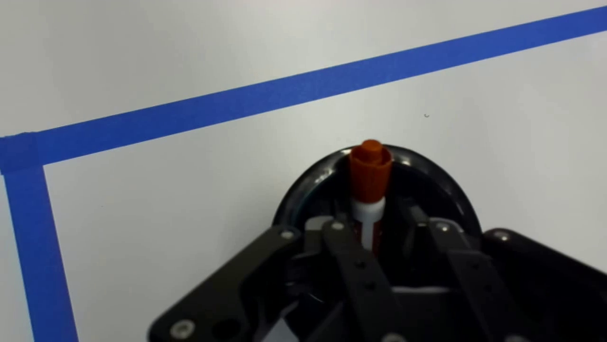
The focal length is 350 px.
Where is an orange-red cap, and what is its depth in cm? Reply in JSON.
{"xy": [370, 155], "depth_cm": 14.3}
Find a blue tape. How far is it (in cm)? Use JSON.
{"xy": [45, 284], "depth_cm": 21.6}
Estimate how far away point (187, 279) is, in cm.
22.8
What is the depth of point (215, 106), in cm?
25.4
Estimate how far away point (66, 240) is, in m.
0.223
